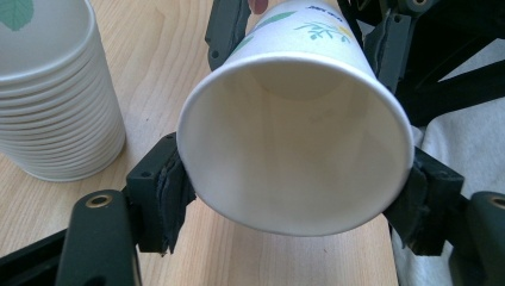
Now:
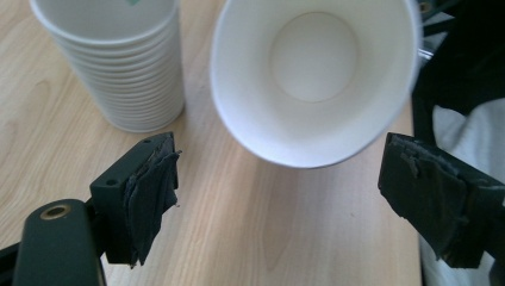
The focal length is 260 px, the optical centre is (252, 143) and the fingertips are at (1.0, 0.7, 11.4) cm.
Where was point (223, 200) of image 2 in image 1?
[176, 255]
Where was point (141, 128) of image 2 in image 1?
[68, 176]
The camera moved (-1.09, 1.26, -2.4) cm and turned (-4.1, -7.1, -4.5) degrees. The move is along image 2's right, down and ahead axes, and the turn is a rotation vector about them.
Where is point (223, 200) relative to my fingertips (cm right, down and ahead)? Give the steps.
Same point in image 1: (176, 255)
Lens distortion: small
Without the rotation = (176, 255) rotated by (4.1, 7.1, 4.5) degrees = (204, 226)
Disparity in y = 226 - 200 = 26 px
Pixels from centre = 226 - 143 = 83 px
Depth = (focal length * move down - pixels from centre * move ahead) / disparity = (260 * 1.26 - 83 * (-2.4)) / 26 = (327.6 - (-199.2)) / 26 = 526.8 / 26 = 20.3 cm
Right of the camera = (x - centre x) * depth / focal length = (223 - 252) * 20.3 / 260 = -2.3 cm
Down from the camera = (y - centre y) * depth / focal length = (200 - 143) * 20.3 / 260 = 4.5 cm
From the fingertips = (right, down, depth) - fingertips = (-2.3, 4.5, 20.3) - (1.0, 0.7, 11.4) = (-3.3, 3.8, 8.9) cm
Between the fingers? no
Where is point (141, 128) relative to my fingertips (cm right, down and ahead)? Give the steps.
Same point in image 1: (68, 176)
Lens distortion: small
Without the rotation = (68, 176) rotated by (4.1, 7.1, 4.5) degrees = (112, 143)
Disparity in x = 112 - 141 = -29 px
Pixels from centre = 112 - 252 = -140 px
Depth = (focal length * move right - pixels from centre * move ahead) / disparity = (260 * (-1.09) - (-140) * (-2.4)) / (-29) = (-283.4 - 336) / (-29) = -619.4 / (-29) = 21.4 cm
Right of the camera = (x - centre x) * depth / focal length = (141 - 252) * 21.4 / 260 = -9.1 cm
Down from the camera = (y - centre y) * depth / focal length = (128 - 143) * 21.4 / 260 = -1.2 cm
From the fingertips = (right, down, depth) - fingertips = (-9.1, -1.2, 21.4) - (1.0, 0.7, 11.4) = (-10.1, -1.9, 10.0) cm
Between the fingers? no
